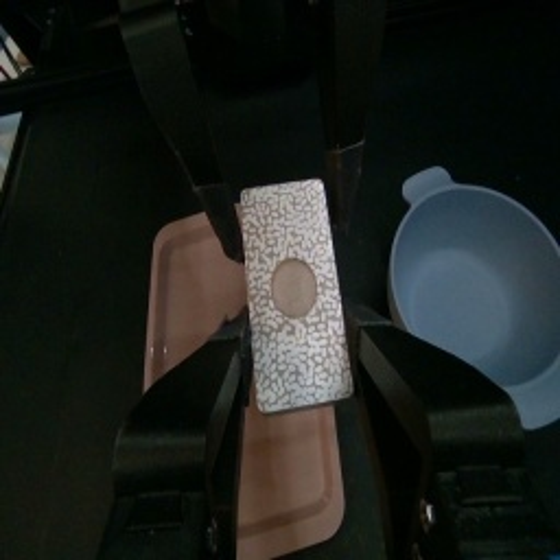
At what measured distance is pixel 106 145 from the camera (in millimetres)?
424

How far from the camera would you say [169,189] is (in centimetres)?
38.6

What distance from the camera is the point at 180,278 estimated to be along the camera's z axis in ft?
1.09

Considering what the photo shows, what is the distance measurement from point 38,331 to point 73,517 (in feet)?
0.47

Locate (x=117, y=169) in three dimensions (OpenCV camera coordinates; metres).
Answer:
(-0.196, -0.097, 0.406)

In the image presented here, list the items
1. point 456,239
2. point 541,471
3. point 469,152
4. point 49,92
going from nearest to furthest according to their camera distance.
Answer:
point 541,471
point 456,239
point 469,152
point 49,92

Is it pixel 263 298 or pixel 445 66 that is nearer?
pixel 263 298

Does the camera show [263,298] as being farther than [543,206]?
No

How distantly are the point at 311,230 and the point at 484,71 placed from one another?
1.264 ft

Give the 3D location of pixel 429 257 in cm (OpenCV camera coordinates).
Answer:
(12.9, -1.4, 30.0)

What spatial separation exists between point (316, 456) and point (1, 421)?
280 mm

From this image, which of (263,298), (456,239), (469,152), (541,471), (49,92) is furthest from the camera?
(49,92)

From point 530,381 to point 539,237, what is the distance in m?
0.09

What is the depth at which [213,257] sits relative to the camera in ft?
1.10

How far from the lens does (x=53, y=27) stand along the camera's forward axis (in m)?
0.48

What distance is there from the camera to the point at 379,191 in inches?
13.79

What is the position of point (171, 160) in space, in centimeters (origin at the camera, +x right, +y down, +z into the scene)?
(-12.9, -10.3, 40.1)

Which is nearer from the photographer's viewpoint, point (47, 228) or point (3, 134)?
point (47, 228)

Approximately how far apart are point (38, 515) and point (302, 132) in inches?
14.52

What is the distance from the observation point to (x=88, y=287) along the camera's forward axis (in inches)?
13.69

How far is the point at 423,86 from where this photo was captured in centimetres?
40.0

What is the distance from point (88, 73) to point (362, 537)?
51.0 cm

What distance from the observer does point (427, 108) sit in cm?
38.6
